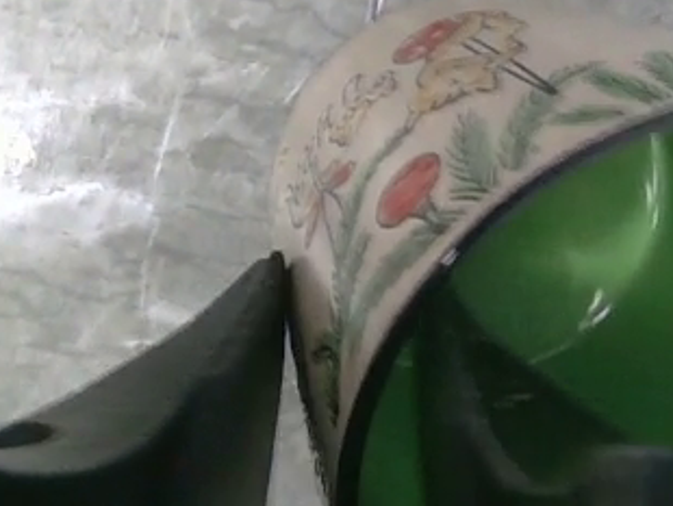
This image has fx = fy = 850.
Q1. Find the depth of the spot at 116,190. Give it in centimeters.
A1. 19.7 cm, roughly.

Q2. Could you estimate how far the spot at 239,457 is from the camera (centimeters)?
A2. Close to 10.3 cm.

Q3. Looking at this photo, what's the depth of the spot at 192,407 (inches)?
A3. Maybe 3.4 in.

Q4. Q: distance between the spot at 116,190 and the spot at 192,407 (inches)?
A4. About 4.7 in apart.

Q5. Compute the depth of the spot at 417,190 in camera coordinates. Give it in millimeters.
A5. Close to 106 mm.

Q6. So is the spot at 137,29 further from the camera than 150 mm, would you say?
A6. yes

